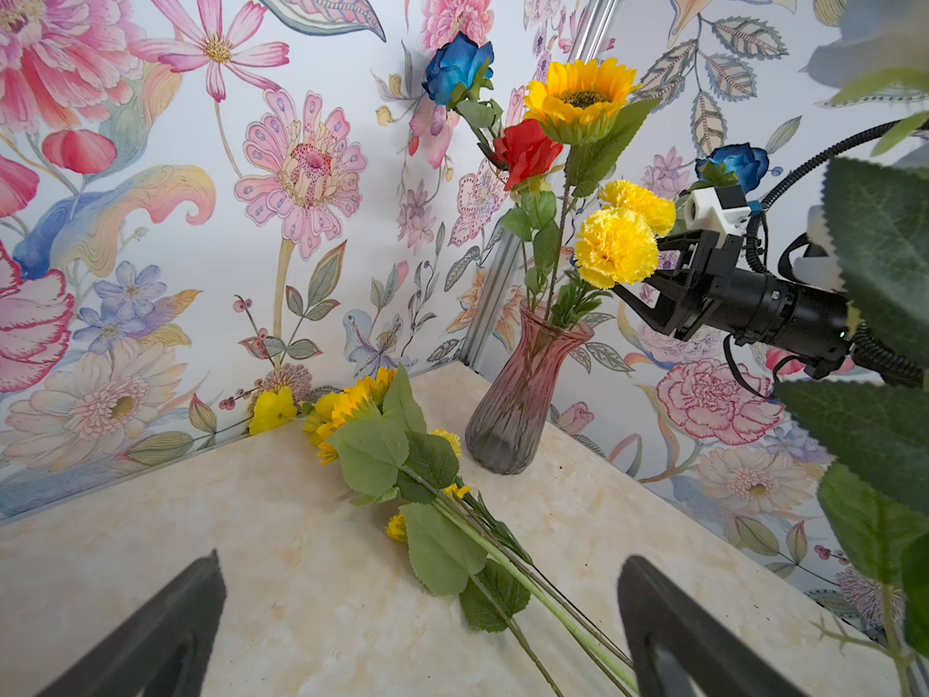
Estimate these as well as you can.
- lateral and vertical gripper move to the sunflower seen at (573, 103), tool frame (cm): right 12, then up 11
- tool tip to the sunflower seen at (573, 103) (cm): 35
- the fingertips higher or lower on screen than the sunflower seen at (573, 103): lower
